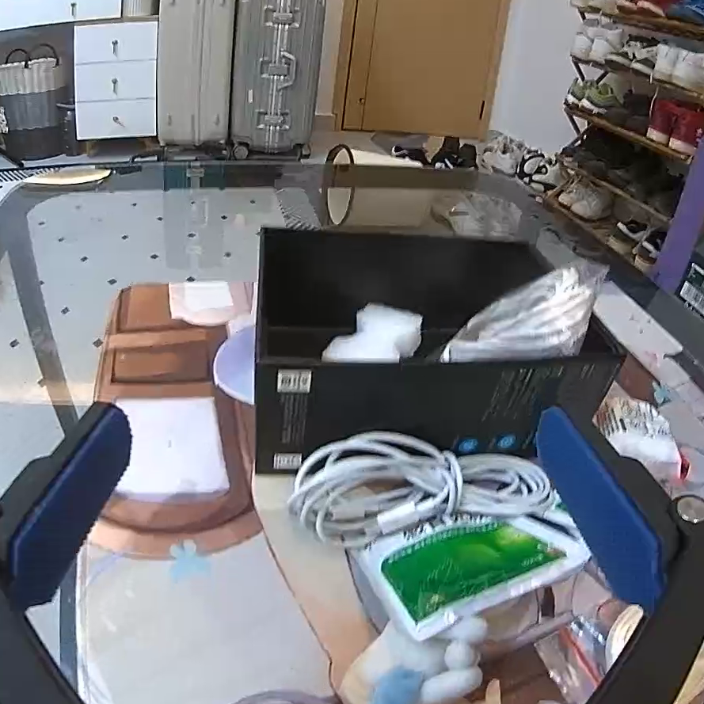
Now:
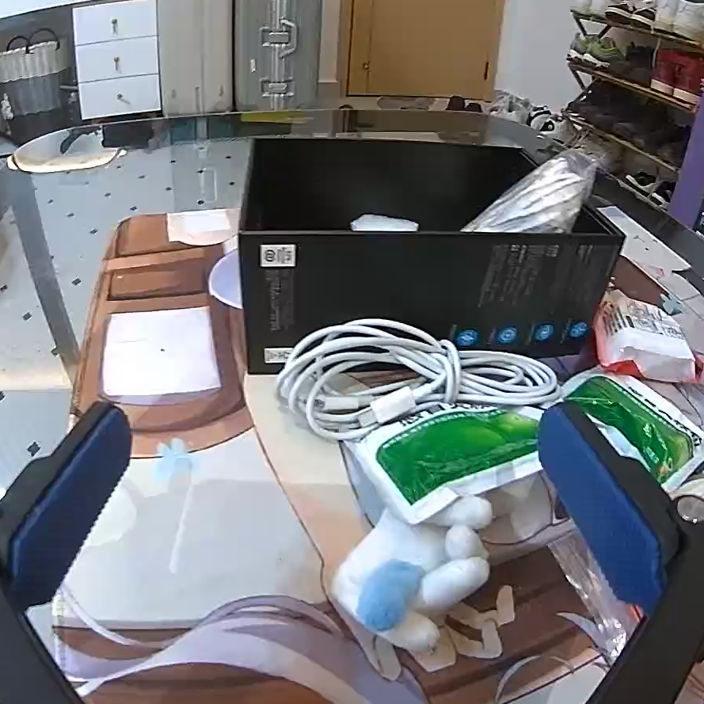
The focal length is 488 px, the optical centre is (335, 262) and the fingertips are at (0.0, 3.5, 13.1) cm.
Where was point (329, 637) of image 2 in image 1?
out of view
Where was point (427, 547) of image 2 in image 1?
[428, 656]
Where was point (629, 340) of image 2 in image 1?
[621, 446]
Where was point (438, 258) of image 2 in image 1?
[447, 382]
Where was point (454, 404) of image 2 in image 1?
[454, 516]
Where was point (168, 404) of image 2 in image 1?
[178, 504]
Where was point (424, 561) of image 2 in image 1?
[425, 668]
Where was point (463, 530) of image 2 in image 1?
[462, 646]
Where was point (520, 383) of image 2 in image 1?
[517, 491]
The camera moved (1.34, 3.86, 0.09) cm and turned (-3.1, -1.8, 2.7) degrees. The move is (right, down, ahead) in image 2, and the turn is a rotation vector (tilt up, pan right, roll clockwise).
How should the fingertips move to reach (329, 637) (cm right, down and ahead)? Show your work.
In image 1: out of view, so can't triangulate
Depth by eye ≈ 11.9 cm
Right of the camera ≈ -0.2 cm
Down from the camera ≈ 11.7 cm
From the fingertips = (right, down, depth) - fingertips = (-0.2, 11.7, 11.9) - (0.0, 3.5, 13.1) = (-0.2, 8.2, -1.2) cm
Between the fingers? no
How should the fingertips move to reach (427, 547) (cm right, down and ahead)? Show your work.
In image 1: (428, 656)
Lens distortion: too large to triangulate
Depth by eye ≈ 12.6 cm
Right of the camera ≈ 2.8 cm
Down from the camera ≈ 8.5 cm
From the fingertips = (right, down, depth) - fingertips = (2.8, 8.5, 12.6) - (0.0, 3.5, 13.1) = (2.8, 5.0, -0.5) cm
Between the fingers? no
